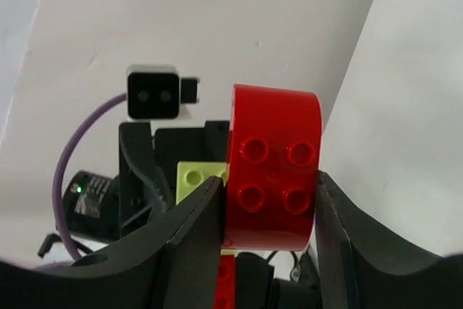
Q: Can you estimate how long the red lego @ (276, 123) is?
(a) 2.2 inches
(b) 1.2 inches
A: (a) 2.2 inches
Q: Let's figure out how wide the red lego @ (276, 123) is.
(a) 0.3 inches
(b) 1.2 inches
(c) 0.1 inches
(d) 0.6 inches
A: (b) 1.2 inches
